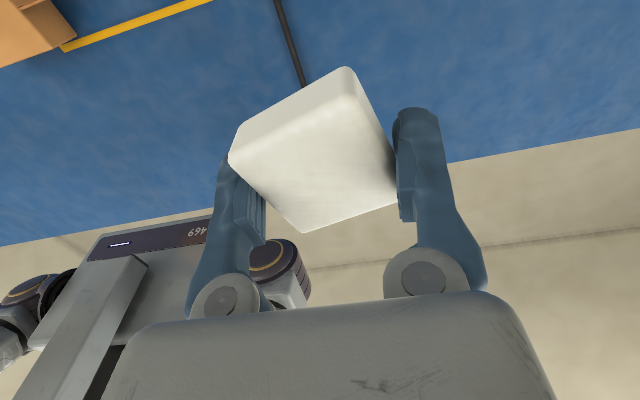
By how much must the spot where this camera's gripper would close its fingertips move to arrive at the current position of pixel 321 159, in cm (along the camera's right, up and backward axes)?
(-0.2, -0.7, 2.6)

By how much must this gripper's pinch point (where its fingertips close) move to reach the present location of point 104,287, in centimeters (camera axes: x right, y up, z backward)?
(-29.4, -13.9, -26.9)

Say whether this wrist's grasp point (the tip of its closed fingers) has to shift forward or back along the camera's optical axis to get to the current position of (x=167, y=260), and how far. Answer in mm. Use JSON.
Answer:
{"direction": "forward", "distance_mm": 337}

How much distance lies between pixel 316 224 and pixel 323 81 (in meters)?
0.056

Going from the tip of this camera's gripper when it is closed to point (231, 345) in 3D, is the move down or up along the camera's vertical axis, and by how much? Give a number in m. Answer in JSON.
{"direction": "down", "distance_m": 0.045}

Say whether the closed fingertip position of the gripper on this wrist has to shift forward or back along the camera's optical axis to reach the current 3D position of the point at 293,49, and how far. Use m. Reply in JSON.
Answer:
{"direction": "forward", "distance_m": 0.392}

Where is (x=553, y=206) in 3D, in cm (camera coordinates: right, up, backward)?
(156.4, -4.4, -193.0)

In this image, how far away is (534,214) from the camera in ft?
6.532

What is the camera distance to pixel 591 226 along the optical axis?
207.1 cm

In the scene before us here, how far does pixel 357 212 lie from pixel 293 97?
0.049 metres

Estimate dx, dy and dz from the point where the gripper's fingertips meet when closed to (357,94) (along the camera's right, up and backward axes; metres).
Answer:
(0.009, 0.011, 0.037)

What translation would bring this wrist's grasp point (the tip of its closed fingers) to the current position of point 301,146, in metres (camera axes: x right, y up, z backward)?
(-0.008, -0.003, 0.029)

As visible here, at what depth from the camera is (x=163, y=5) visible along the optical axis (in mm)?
479

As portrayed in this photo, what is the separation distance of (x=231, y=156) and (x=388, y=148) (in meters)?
0.056

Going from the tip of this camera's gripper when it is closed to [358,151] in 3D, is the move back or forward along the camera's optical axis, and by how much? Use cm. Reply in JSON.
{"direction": "back", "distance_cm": 2.9}

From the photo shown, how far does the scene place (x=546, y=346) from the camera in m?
1.742

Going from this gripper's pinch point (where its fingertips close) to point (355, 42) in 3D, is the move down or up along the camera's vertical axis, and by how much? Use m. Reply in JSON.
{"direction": "up", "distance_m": 0.260}

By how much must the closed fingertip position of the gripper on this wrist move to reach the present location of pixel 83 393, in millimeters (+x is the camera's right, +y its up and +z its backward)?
(-272, -241, -207)

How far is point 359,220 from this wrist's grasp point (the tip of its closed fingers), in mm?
1982

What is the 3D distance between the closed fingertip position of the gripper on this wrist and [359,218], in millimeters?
1965
